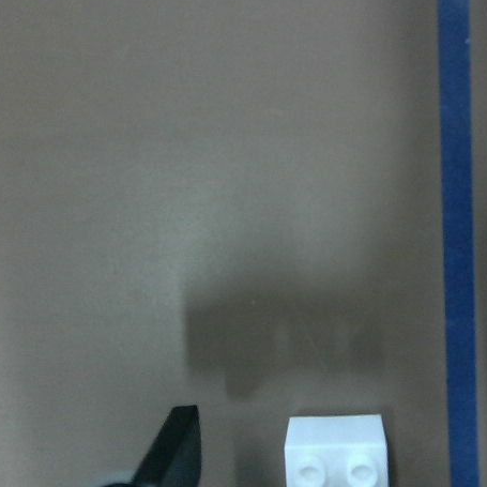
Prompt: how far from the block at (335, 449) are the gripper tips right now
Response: 13 millimetres

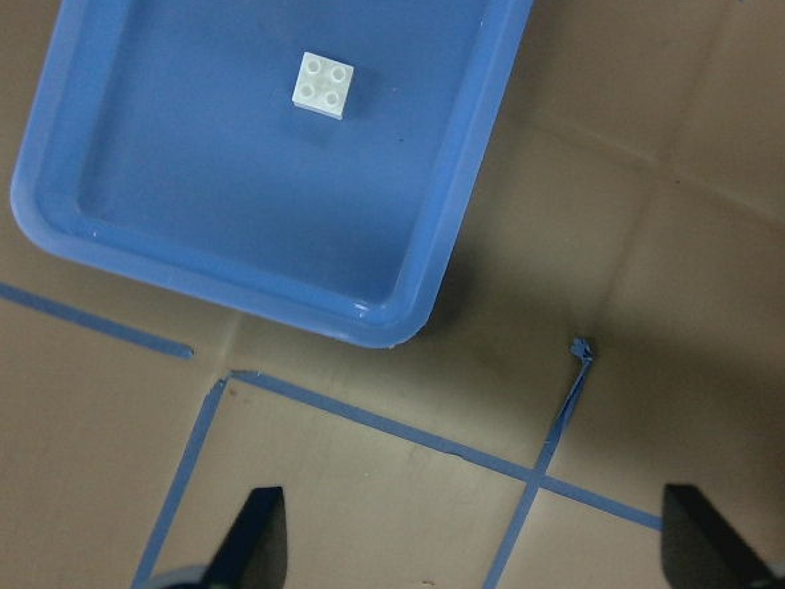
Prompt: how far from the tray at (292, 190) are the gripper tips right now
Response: 301 millimetres

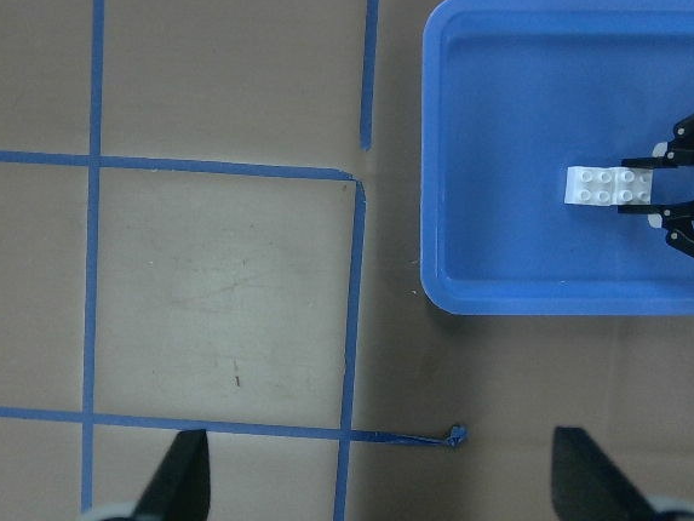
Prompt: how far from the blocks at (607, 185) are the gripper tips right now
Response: 393 millimetres

